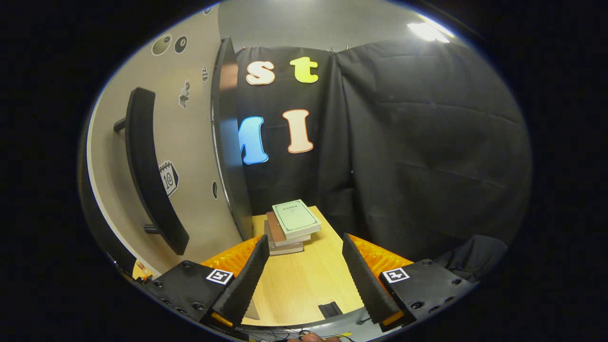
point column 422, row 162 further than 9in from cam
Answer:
yes
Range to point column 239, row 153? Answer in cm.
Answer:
57.9cm
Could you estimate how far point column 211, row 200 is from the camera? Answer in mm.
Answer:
258mm
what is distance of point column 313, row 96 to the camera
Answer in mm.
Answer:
820mm
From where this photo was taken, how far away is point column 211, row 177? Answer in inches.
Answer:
11.0in
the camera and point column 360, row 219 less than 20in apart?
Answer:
no
